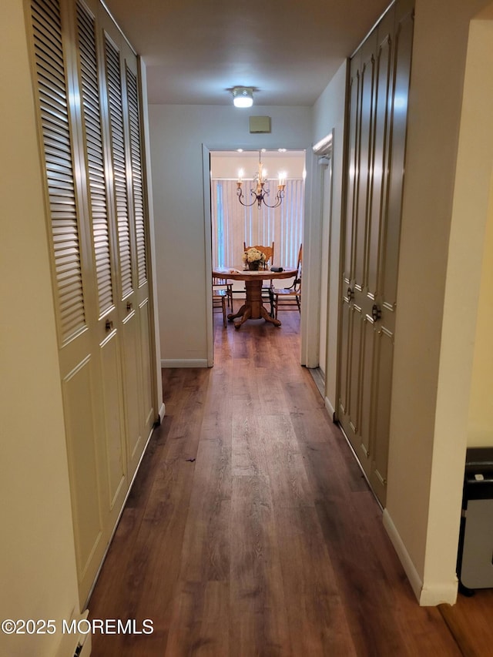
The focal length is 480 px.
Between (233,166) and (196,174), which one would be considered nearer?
(196,174)

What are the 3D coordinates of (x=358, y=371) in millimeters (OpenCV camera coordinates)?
(664, 256, 2852)

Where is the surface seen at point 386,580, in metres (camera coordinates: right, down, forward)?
(0.57, 1.03, 1.98)

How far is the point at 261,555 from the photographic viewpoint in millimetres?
2137

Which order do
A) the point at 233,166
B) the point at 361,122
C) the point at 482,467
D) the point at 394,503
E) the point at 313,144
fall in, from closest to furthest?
the point at 482,467 → the point at 394,503 → the point at 361,122 → the point at 313,144 → the point at 233,166

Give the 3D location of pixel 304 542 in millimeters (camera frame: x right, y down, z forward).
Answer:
(268, 988, 2221)

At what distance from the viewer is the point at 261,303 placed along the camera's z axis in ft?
21.5

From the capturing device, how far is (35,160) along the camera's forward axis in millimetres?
1340

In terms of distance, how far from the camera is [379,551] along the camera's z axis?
215cm

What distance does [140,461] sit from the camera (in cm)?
293

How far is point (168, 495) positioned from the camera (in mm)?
2596

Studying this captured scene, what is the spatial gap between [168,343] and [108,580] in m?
2.97

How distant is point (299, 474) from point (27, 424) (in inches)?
74.8

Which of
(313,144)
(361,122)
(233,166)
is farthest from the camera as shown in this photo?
(233,166)

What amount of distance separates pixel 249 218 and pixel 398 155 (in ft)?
19.7

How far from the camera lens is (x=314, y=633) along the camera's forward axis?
1731 millimetres

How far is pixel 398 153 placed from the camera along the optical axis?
2096mm

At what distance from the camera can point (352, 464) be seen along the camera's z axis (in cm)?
290

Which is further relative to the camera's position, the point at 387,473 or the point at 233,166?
the point at 233,166

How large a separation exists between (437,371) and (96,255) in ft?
4.61

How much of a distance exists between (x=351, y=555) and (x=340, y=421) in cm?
134

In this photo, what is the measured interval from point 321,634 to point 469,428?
96 centimetres

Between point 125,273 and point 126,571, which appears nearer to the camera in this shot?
point 126,571
